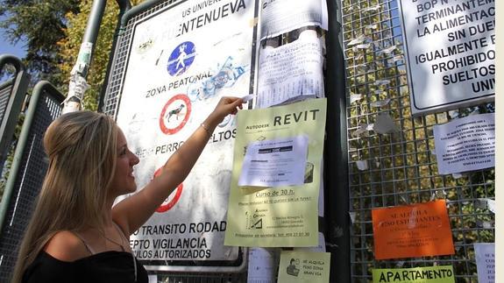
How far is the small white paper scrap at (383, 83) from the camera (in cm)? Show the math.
Endpoints: (373, 83), (390, 81)
True span: about 6.6 cm
Span in the image = sqrt((390 - 373)^2 + (83 - 81)^2) = 17 px
Focal length: about 410 px
Depth = focal length * true span / span in the image = 410 * 6.6 / 17 = 159.2 cm
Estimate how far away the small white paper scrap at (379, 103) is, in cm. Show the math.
Endpoints: (370, 105), (390, 100)
True span: about 7.9 cm
Span in the image = sqrt((390 - 370)^2 + (105 - 100)^2) = 21 px
Depth = focal length * true span / span in the image = 410 * 7.9 / 21 = 154.2 cm
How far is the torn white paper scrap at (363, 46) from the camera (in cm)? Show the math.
Endpoints: (355, 46), (370, 45)
True span: about 6.2 cm
Span in the image = sqrt((370 - 355)^2 + (46 - 45)^2) = 15 px
Depth = focal length * true span / span in the image = 410 * 6.2 / 15 = 169.5 cm
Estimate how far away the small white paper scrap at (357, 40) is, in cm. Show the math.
Endpoints: (347, 45), (366, 36)
True span: about 8.5 cm
Span in the image = sqrt((366 - 347)^2 + (45 - 36)^2) = 21 px
Depth = focal length * true span / span in the image = 410 * 8.5 / 21 = 166.0 cm
